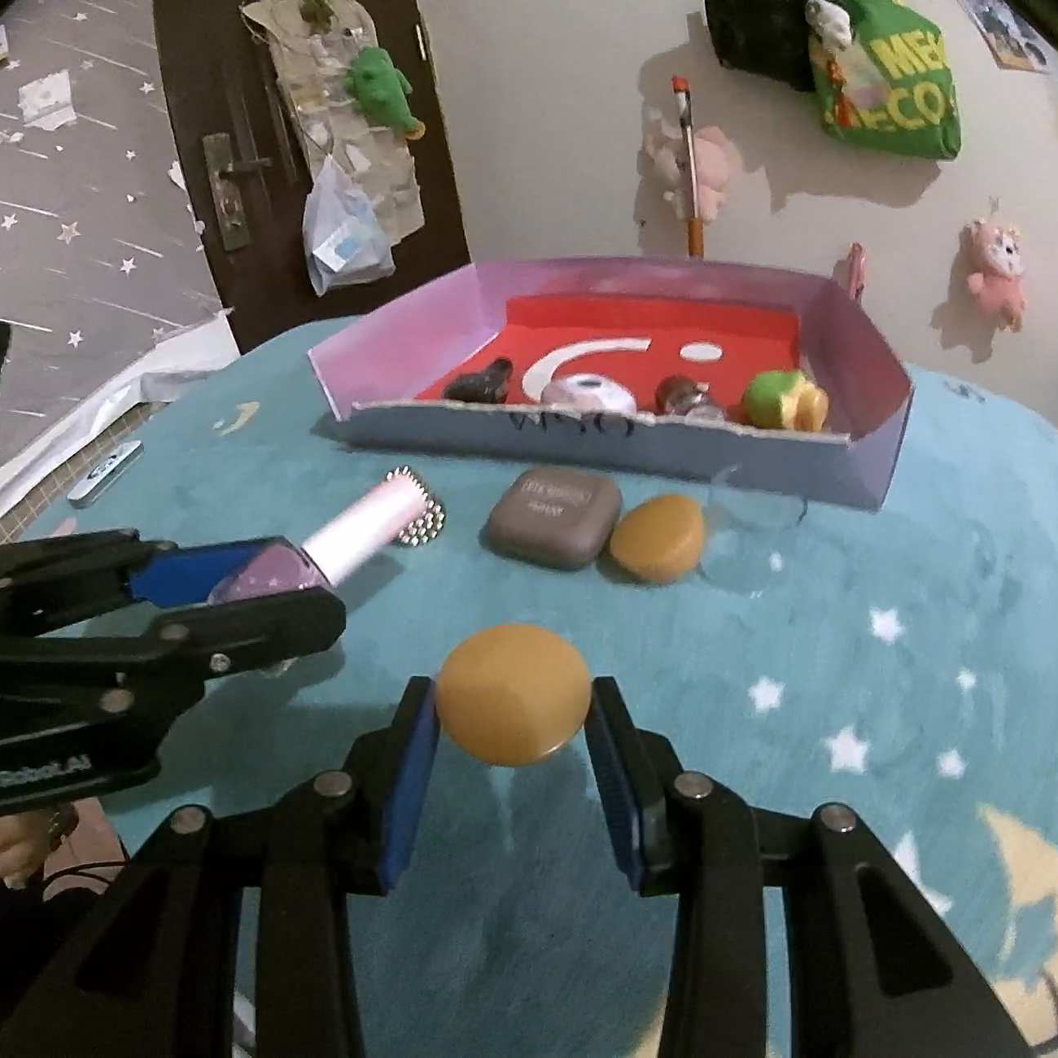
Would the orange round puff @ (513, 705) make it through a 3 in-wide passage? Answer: yes
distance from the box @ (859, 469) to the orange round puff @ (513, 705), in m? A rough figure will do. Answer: approximately 0.18 m
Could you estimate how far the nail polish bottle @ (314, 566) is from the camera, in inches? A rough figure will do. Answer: approximately 5 in
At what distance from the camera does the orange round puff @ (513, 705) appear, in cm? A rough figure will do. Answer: approximately 11 cm
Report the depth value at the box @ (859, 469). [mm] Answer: approximately 178 mm
